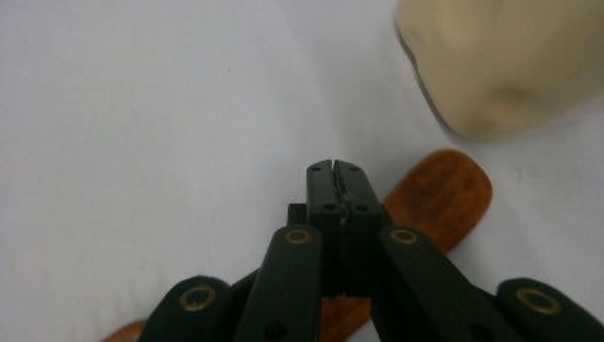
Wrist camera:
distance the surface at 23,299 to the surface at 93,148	5.6 cm
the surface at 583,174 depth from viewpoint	13.6 cm
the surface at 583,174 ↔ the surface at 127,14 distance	21.5 cm
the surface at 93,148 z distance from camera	12.0 cm
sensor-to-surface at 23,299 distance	10.5 cm
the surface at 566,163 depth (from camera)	13.7 cm
